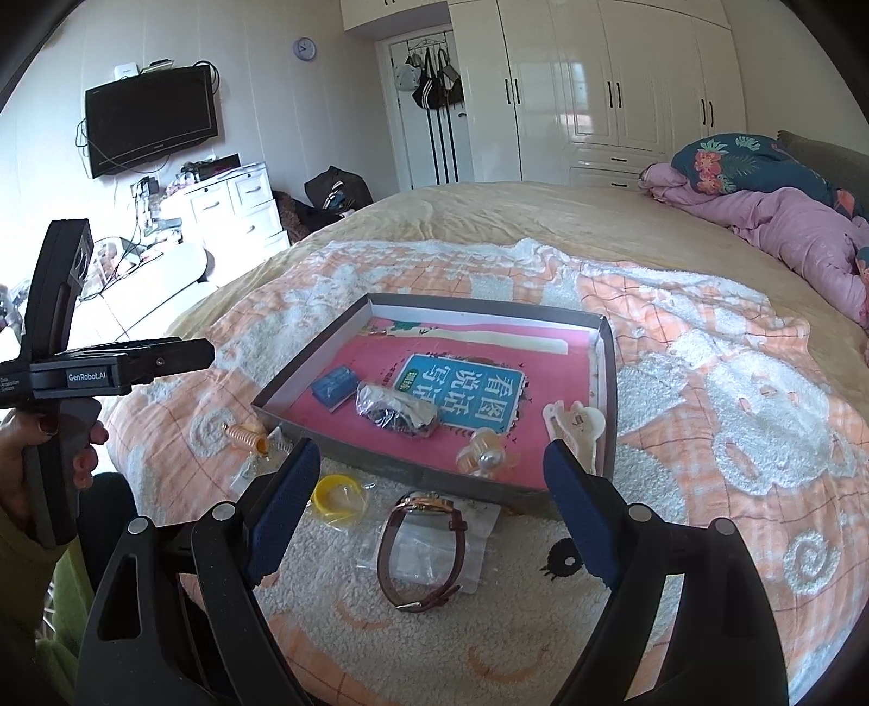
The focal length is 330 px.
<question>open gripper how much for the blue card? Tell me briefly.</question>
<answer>My estimate is 0.046 m.</answer>
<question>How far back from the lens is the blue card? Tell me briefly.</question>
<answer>Looks like 0.307 m.</answer>
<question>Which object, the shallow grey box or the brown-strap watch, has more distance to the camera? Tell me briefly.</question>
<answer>My answer is the shallow grey box.</answer>
